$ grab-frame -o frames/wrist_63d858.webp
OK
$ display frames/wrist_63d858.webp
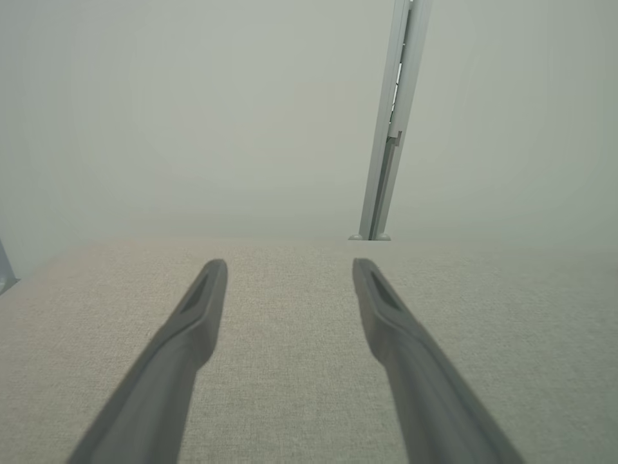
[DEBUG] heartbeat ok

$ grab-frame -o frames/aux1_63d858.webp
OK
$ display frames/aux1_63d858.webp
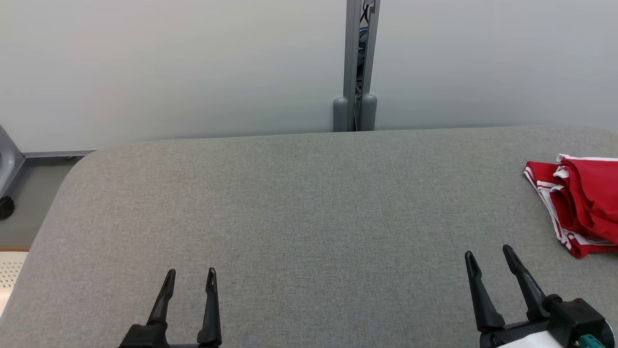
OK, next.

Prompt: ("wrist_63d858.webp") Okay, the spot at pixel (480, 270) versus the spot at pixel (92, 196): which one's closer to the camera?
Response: The spot at pixel (480, 270).

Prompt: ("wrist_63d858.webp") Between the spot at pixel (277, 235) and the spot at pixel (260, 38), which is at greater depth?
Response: The spot at pixel (277, 235).

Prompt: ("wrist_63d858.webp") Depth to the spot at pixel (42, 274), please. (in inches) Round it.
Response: 14 in.

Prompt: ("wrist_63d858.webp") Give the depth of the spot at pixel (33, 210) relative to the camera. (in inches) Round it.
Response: 29 in.

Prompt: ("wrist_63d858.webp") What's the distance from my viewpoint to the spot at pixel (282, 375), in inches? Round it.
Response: 9 in.

